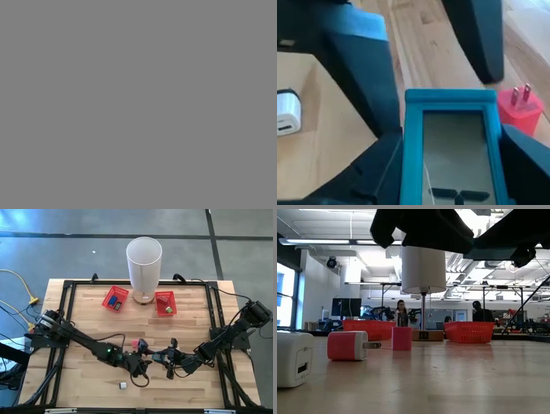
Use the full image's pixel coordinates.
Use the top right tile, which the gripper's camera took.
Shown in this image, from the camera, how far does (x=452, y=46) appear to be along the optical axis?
1.263ft

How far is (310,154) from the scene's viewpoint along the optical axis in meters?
0.28

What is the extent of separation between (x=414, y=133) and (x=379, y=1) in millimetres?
430

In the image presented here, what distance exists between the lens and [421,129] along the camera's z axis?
0.10 meters

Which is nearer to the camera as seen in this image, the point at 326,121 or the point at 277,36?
the point at 277,36

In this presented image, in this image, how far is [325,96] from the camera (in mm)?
332

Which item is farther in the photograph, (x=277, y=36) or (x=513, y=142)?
(x=277, y=36)

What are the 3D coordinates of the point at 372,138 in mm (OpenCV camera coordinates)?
(-39, 34, 286)

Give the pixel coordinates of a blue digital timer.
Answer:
(449,169)

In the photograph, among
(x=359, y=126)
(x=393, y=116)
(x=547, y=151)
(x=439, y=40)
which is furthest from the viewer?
(x=439, y=40)

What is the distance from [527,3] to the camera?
1.500 feet

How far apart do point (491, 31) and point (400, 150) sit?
1.89 inches

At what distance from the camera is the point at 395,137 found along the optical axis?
0.313 ft

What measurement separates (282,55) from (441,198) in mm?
364

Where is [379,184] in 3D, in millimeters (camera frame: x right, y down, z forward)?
(-7, 18, 66)

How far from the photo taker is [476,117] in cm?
10.6

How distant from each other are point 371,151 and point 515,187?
0.140 ft

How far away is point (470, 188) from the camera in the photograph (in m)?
0.09
